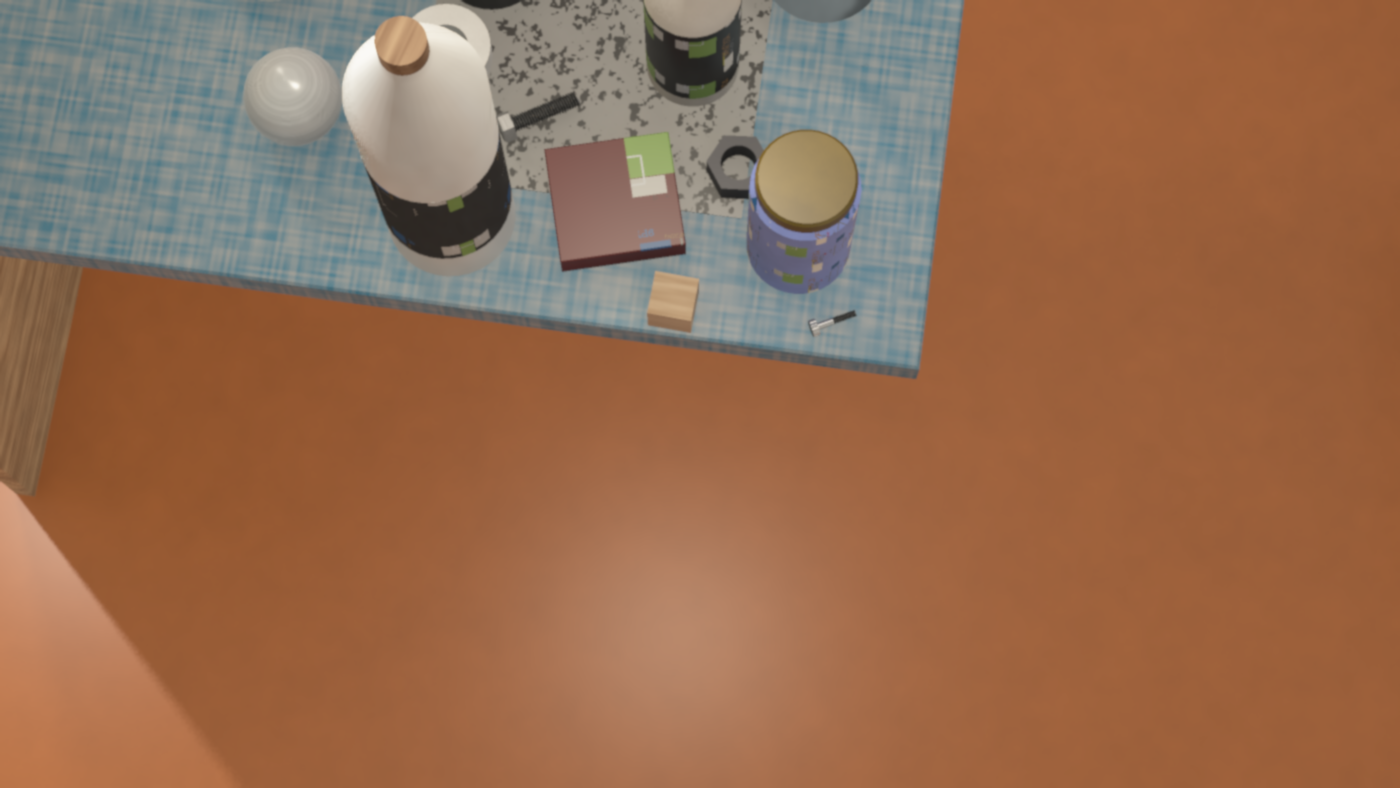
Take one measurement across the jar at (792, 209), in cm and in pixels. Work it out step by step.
Actual size ≈ 6.8 cm
Endpoints: (749, 202), (855, 220)
Size in the image = √((855 − 749)² + (220 − 202)²) = 108 px
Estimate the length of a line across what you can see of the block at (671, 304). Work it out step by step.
Actual size ≈ 3.5 cm
Endpoints: (668, 328), (677, 275)
Size in the image = √((677 − 668)² + (328 − 275)²) = 54 px
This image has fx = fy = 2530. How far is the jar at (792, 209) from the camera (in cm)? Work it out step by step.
Distance = focal length × actual size / size in the image = 2530 × 6.8 / 108 = 159.3 cm
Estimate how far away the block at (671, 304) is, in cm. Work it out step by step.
Distance = focal length × actual size / size in the image = 2530 × 3.5 / 54 = 164.0 cm
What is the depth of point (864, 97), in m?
1.758
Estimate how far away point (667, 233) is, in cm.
170.8
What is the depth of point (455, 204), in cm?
158.7
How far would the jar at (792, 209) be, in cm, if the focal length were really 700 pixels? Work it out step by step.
Distance = focal length × actual size / size in the image = 700 × 6.8 / 108 = 44.1 cm
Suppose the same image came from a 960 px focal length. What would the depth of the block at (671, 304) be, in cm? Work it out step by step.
Distance = focal length × actual size / size in the image = 960 × 3.5 / 54 = 62.2 cm
